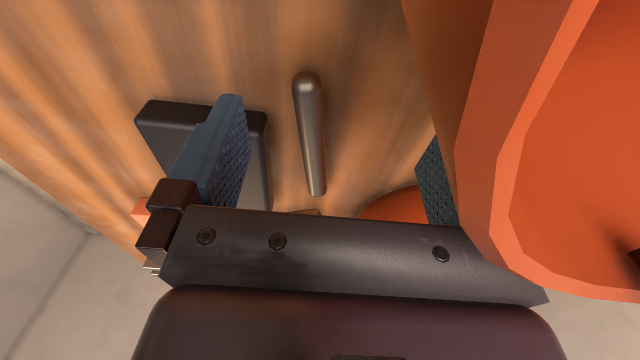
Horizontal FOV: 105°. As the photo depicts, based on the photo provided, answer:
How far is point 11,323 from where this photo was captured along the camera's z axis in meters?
1.709

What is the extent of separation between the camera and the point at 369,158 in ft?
0.753

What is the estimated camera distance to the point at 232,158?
4.07 inches

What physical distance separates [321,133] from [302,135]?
1.4 cm

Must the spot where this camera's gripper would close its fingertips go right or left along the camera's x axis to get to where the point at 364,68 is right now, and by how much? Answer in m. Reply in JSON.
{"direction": "right", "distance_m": 0.019}

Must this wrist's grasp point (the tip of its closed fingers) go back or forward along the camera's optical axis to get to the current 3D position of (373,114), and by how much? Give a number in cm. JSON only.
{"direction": "forward", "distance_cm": 6.1}

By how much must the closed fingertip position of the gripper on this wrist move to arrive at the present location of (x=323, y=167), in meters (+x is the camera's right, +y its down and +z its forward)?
(-0.007, 0.012, 0.087)

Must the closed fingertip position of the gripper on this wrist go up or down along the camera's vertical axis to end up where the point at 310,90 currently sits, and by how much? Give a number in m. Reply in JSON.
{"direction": "up", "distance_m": 0.033}

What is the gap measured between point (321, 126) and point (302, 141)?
0.065 feet

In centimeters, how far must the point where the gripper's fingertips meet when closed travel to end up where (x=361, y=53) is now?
6.4

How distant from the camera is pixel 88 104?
0.633 ft

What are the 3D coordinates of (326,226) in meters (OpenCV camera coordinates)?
(0.002, 0.013, 0.067)

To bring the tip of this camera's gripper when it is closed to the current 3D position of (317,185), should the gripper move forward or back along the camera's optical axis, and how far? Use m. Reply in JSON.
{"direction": "forward", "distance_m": 0.103}

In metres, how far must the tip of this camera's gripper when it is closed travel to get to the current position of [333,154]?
0.098

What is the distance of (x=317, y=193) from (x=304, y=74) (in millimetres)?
118

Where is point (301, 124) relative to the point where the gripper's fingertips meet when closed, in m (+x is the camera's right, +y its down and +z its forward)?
(-0.024, -0.017, 0.047)

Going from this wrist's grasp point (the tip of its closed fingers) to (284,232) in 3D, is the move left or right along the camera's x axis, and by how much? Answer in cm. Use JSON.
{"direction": "left", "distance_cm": 2.0}

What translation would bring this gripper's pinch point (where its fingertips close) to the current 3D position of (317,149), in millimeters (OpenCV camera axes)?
(-12, -1, 66)

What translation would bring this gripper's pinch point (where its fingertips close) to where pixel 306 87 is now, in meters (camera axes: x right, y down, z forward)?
(-0.019, -0.035, 0.024)

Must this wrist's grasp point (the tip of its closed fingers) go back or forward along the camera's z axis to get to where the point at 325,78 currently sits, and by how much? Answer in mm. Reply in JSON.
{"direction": "forward", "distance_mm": 40}
